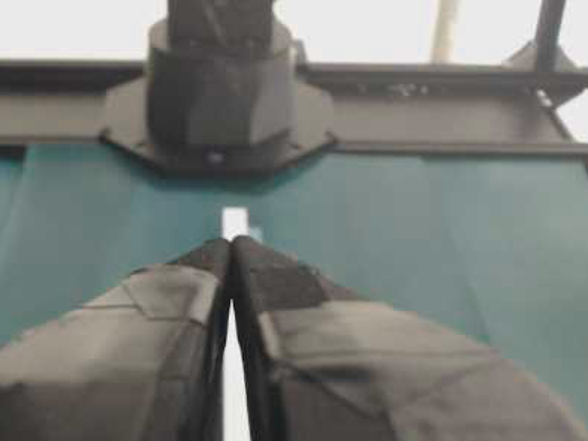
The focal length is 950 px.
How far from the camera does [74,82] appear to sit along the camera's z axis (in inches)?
30.96

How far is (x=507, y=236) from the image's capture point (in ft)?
1.989

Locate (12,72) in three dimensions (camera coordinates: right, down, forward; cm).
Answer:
(-23.5, -12.4, 78.3)

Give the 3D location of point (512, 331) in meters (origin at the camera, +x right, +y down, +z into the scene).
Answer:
(0.117, 0.059, 0.520)

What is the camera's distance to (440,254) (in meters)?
0.569

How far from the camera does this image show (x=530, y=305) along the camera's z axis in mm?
542

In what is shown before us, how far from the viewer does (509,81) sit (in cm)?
84.7

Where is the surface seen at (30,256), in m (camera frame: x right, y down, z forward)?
(-0.152, 0.021, 0.541)

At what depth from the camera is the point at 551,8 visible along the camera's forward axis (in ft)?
2.854

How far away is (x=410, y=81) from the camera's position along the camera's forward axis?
83.2 cm

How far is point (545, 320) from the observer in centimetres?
53.1

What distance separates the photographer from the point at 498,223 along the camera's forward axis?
61.9 cm
